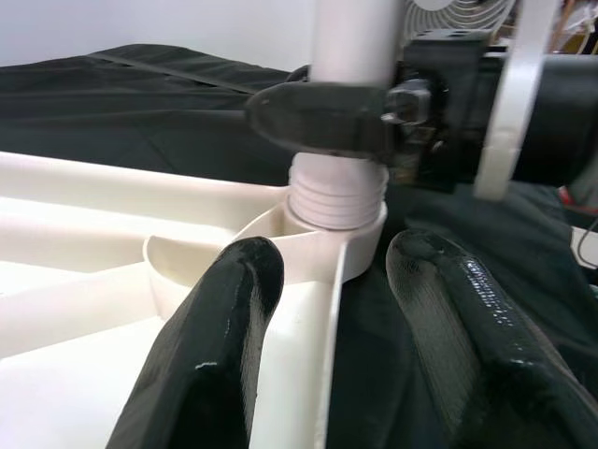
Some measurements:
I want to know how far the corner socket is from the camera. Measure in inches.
7.2
